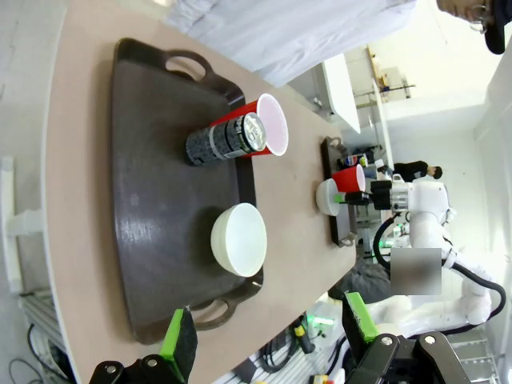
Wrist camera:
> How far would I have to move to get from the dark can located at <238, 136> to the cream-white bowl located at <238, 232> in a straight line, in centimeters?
14.3 centimeters
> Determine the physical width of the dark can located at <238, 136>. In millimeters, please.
48 millimeters
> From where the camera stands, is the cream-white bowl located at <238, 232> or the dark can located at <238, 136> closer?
The dark can
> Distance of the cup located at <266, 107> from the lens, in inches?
19.8 inches
